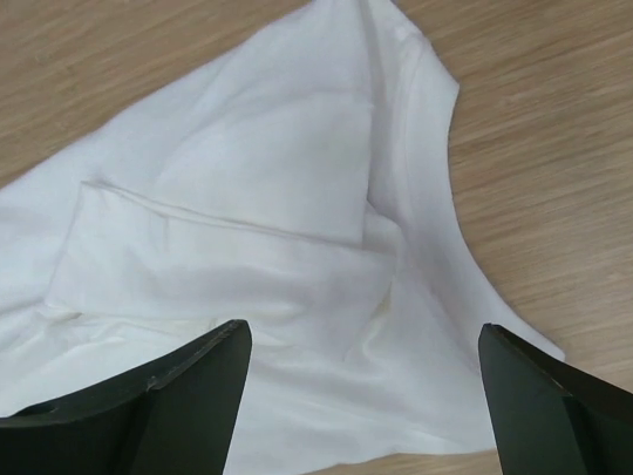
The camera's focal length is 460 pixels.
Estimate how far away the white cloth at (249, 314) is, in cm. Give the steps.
Real size ≈ 23.6 cm
Edge pixels: (162, 90), (311, 471)
Size in pixels = √((311 − 162)² + (471 − 90)²) = 409 px
Distance from the camera = focal length × real size ÷ size in pixels = 460 × 23.6 ÷ 409 = 26.5 cm
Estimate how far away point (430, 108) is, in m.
0.23
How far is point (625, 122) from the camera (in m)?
0.21
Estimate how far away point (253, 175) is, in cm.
25.6
